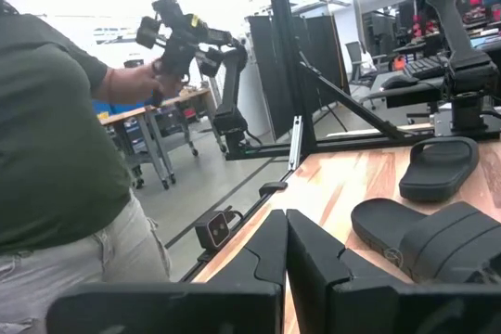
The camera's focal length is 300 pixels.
The approach depth from the fingertips to the wide strap near (457, 239) is about 14.7 cm.
Before approaching the wide strap near (457, 239), the arm must first move 18.2 cm to the right and 10.8 cm down.
